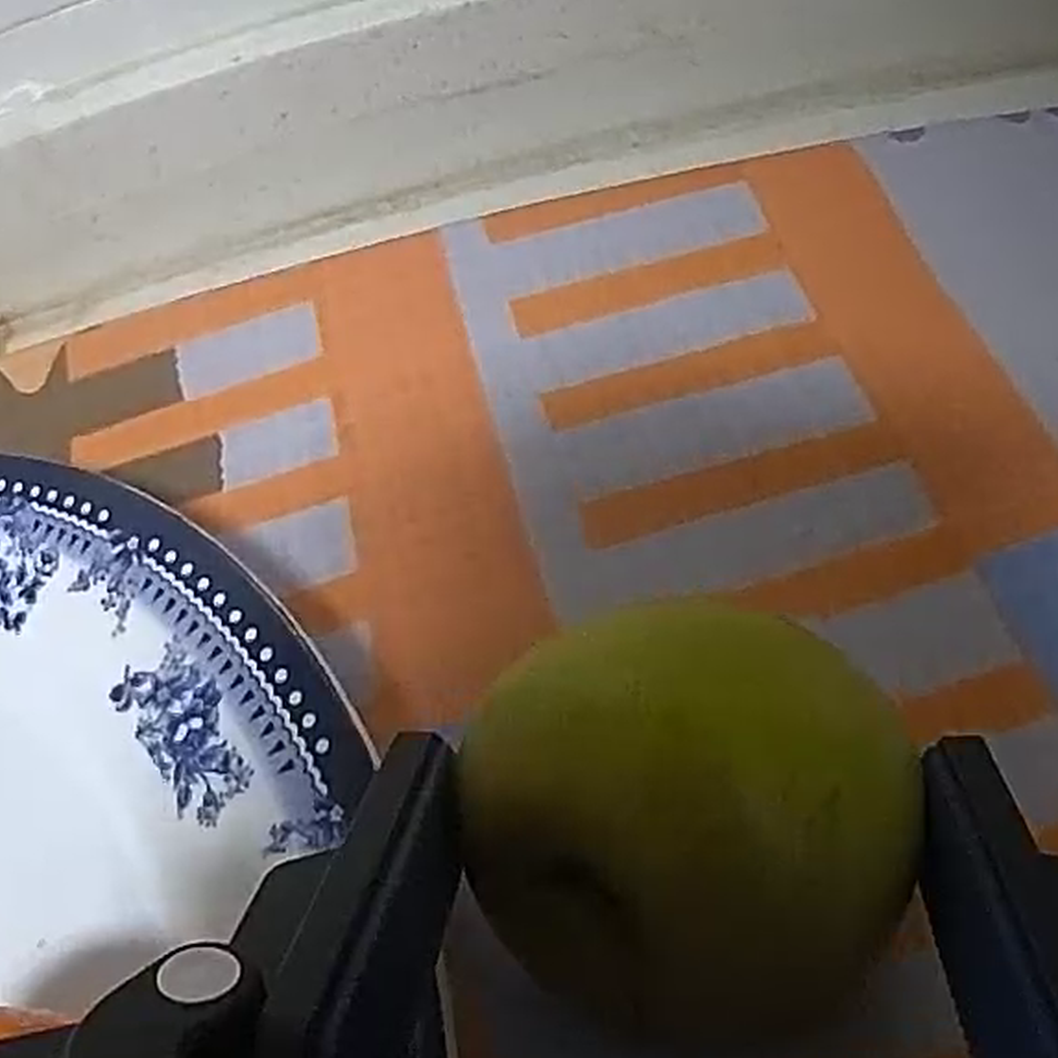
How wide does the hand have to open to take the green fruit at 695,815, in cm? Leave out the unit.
4.4

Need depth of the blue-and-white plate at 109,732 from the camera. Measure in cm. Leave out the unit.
14.3

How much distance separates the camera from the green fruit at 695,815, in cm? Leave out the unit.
9.5

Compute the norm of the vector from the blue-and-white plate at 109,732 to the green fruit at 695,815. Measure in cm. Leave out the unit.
9.6

